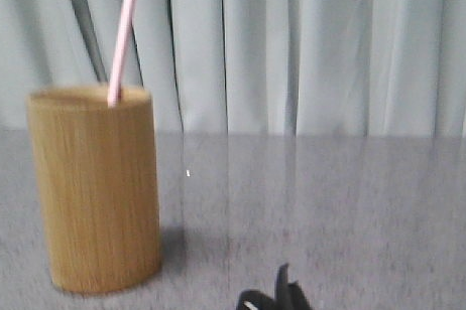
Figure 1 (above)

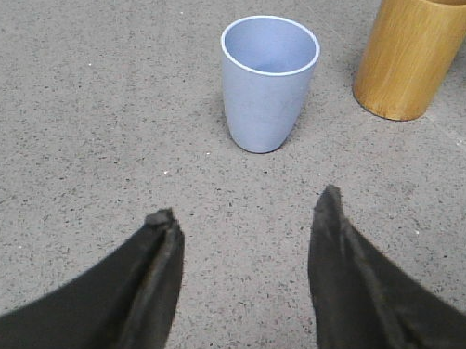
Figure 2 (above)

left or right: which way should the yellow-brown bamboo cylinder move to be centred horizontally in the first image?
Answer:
right
